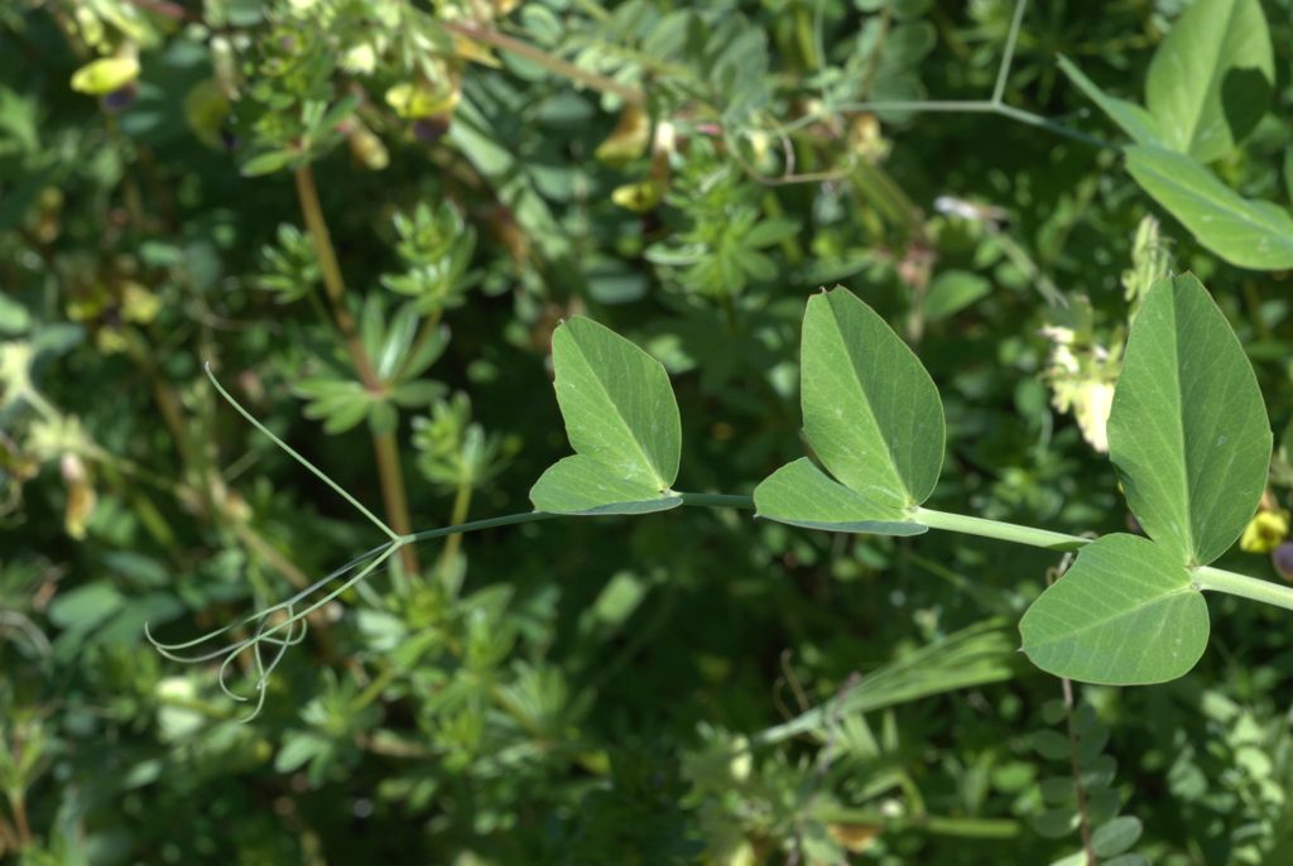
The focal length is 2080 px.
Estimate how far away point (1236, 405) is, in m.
0.275
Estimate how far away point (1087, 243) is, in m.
0.433
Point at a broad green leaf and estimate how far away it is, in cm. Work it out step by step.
Position in the image: (1188, 424)
Opposite edges: (1176, 277), (1201, 563)
Apparent size = √((1201 − 1176)² + (563 − 277)²) = 287 px
True size ≈ 3.9 cm
Distance from the camera = focal length × true size / apparent size = 2080 × 3.9 / 287 = 28.3 cm
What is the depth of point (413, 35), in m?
0.378
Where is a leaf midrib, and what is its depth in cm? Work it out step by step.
Position in the image: (1181, 433)
Opposite edges: (1173, 283), (1191, 562)
Apparent size = √((1191 − 1173)² + (562 − 283)²) = 280 px
True size ≈ 3.8 cm
Distance from the camera = focal length × true size / apparent size = 2080 × 3.8 / 280 = 28.2 cm
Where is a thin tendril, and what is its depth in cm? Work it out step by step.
Position in the image: (298, 456)
Opposite edges: (202, 366), (398, 539)
Apparent size = √((398 − 202)² + (539 − 366)²) = 261 px
True size ≈ 3.6 cm
Distance from the camera = focal length × true size / apparent size = 2080 × 3.6 / 261 = 28.7 cm
